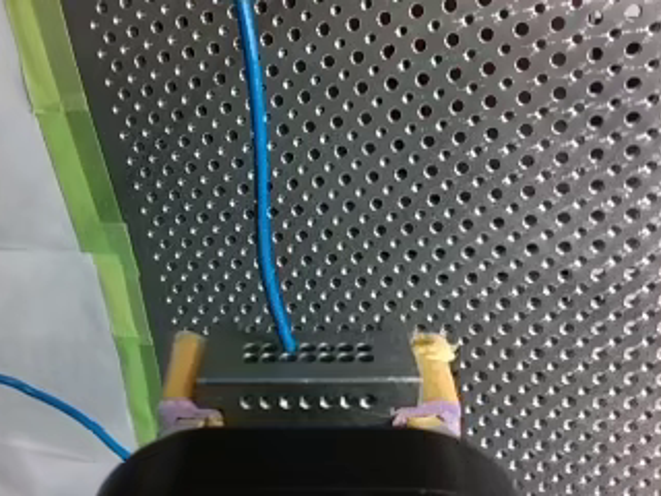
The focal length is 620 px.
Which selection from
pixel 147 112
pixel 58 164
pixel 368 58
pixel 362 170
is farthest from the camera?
pixel 58 164

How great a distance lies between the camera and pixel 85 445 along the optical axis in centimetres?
63.0

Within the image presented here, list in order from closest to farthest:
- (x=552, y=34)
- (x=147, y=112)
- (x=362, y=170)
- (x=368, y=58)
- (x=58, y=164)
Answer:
(x=552, y=34)
(x=368, y=58)
(x=362, y=170)
(x=147, y=112)
(x=58, y=164)

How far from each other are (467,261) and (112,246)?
291 millimetres

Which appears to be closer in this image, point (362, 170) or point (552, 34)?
point (552, 34)

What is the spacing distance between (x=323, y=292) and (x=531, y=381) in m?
0.17

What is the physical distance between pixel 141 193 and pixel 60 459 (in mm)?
349

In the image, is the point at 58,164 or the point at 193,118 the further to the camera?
the point at 58,164

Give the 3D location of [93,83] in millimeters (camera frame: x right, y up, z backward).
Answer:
(-179, 124, -468)

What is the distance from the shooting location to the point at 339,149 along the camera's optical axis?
438 millimetres

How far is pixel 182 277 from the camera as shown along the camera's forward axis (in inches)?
20.11

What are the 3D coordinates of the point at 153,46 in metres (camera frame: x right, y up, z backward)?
(-0.126, 0.144, -0.444)

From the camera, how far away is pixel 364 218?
450 mm

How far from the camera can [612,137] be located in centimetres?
38.8

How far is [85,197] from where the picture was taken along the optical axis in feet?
1.66

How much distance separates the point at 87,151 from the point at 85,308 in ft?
0.49

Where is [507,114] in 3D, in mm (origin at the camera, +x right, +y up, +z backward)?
(111, 84, -400)

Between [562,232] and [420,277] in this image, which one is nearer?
[562,232]

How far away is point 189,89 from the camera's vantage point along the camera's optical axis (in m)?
0.45

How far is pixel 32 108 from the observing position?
19.32 inches

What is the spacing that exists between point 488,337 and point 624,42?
210 millimetres

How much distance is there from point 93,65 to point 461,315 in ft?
1.08

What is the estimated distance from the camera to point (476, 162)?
1.355ft
